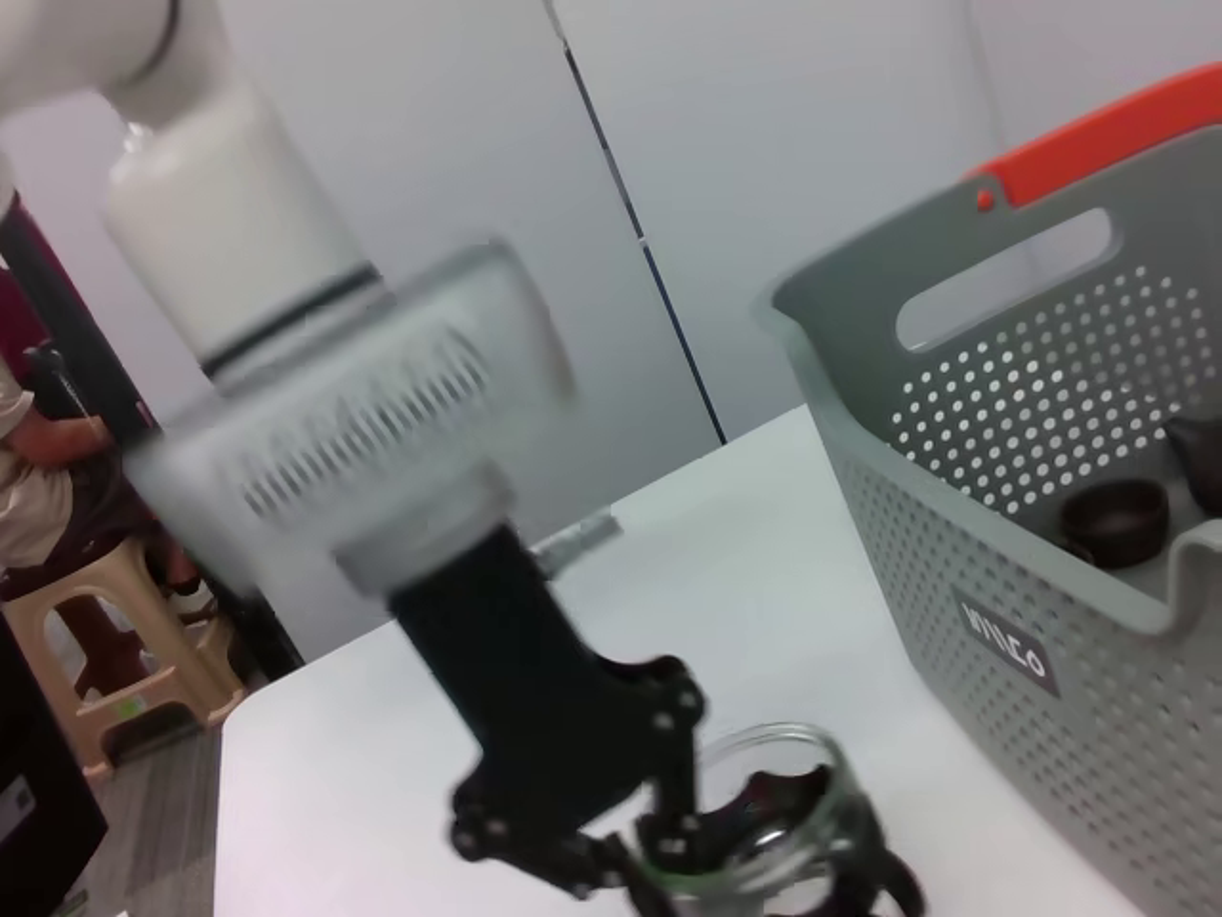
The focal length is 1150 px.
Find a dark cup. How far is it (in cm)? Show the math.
Location: (1117, 518)
Endpoints: (1109, 480), (1122, 569)
Span in pixels = √((1122 - 1109)² + (569 - 480)²) = 90 px
True span ≈ 4.5 cm
Distance from the camera = focal length × true span / span in pixels = 1150 × 4.5 / 90 = 57.5 cm
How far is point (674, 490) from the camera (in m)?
0.81
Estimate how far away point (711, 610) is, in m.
0.66
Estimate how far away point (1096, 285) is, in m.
0.54
